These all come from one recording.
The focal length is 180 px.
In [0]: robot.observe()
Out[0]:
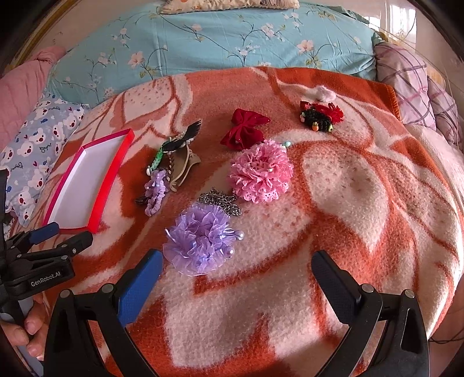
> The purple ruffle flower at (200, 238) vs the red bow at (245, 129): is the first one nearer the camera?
Yep.
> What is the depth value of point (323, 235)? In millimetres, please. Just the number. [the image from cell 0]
179
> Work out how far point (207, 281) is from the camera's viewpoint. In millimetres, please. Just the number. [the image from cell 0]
173
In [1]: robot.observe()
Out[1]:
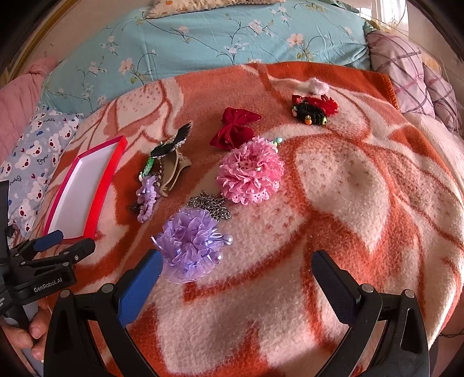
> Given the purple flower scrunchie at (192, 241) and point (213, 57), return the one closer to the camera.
purple flower scrunchie at (192, 241)
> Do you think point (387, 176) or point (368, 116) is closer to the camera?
point (387, 176)
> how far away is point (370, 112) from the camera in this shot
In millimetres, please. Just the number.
298
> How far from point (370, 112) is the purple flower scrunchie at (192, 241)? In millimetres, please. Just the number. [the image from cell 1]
459
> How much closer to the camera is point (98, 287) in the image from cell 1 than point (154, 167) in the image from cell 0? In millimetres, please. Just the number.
144
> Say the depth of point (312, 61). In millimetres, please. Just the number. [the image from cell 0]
445
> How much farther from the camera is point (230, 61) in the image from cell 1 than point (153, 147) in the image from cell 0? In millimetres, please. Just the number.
76
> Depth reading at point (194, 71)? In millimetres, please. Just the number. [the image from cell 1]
442
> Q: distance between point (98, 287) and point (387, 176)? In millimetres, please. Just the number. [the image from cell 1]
466
